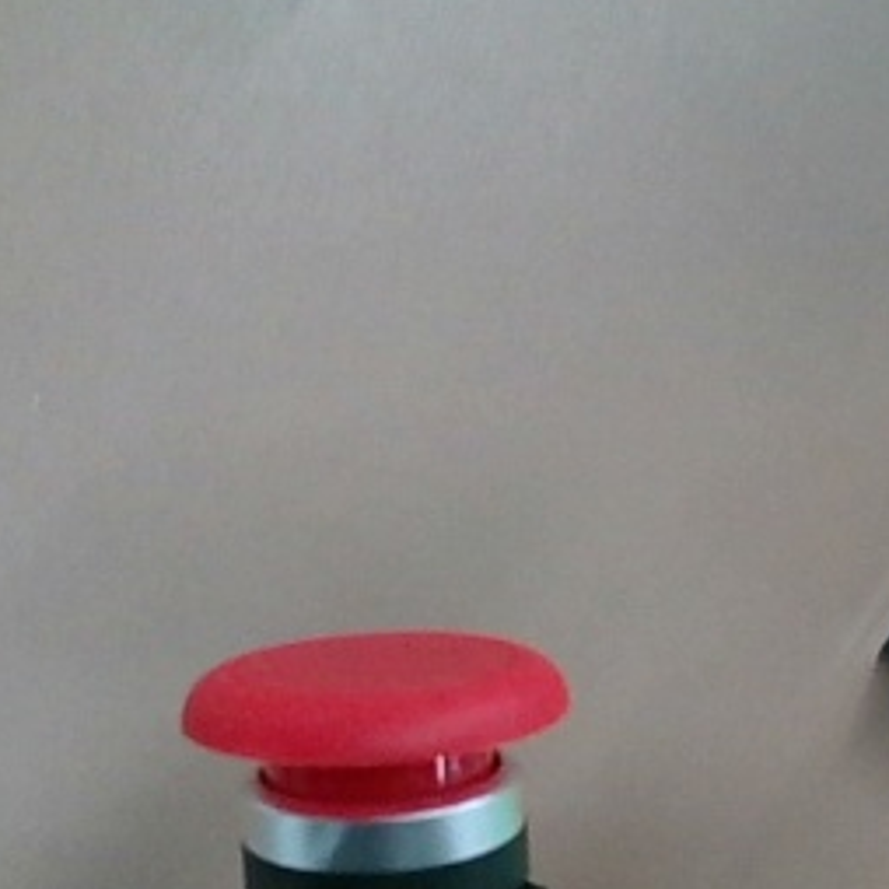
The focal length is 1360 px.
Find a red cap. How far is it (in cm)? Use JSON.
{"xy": [358, 722], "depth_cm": 13.3}
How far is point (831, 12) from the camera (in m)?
0.367
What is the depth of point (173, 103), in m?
0.353
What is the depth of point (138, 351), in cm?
36.9
